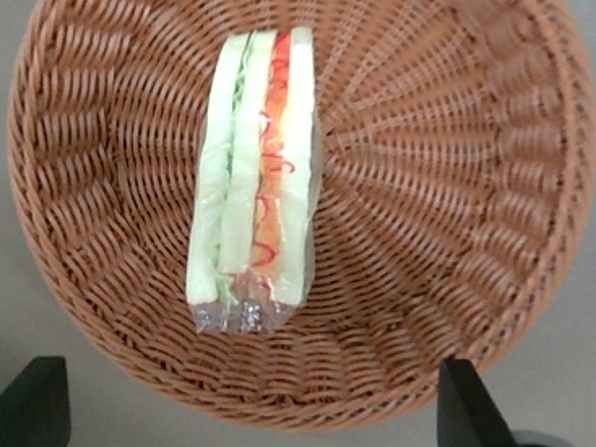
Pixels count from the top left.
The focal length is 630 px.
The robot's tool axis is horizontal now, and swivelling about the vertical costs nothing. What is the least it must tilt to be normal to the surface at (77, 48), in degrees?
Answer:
Around 32 deg
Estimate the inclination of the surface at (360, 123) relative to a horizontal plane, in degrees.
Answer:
Around 4 deg
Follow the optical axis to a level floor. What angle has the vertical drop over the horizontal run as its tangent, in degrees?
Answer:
Around 76 deg
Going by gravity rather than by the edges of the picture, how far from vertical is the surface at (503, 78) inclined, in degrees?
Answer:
Around 25 deg
